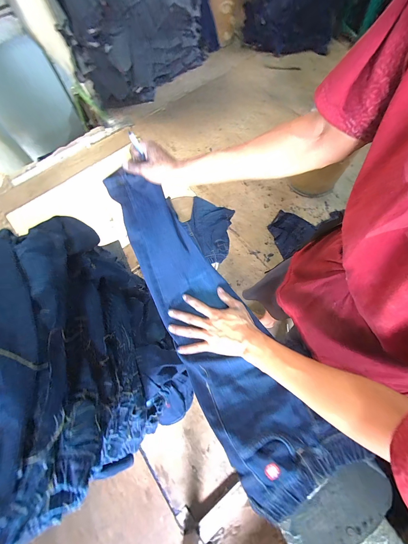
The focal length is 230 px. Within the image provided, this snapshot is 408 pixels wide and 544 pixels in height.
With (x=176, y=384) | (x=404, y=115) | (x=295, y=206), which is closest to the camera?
(x=404, y=115)

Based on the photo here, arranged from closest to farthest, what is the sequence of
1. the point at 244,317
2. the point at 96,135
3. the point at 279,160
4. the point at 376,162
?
the point at 376,162 < the point at 279,160 < the point at 244,317 < the point at 96,135

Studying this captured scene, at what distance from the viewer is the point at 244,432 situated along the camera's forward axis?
1.298 ft

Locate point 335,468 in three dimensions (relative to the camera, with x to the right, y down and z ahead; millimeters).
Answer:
(222, 331, 380)

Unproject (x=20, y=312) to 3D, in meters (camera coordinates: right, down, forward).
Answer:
(-0.293, 0.064, 0.360)

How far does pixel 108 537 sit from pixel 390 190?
63.83 inches

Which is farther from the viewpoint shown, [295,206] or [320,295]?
[295,206]

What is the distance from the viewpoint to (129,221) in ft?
1.619

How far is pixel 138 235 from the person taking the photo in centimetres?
50.0

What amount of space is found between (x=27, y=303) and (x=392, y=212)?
1.712 ft

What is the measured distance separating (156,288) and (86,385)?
221 mm

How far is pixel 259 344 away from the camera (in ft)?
1.347

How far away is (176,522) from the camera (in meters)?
1.042

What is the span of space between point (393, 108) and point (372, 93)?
0.037 metres

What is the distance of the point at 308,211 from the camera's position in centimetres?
172.8

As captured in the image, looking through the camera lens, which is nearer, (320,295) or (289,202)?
(320,295)

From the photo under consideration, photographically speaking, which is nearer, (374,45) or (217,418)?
(374,45)

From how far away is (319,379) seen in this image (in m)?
0.325

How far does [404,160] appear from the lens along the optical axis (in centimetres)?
22.4

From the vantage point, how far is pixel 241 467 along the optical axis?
38.1 cm

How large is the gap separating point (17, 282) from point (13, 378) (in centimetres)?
20.2

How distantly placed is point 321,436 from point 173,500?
3.633 ft

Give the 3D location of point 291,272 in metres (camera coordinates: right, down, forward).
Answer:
(0.206, 0.002, 0.531)
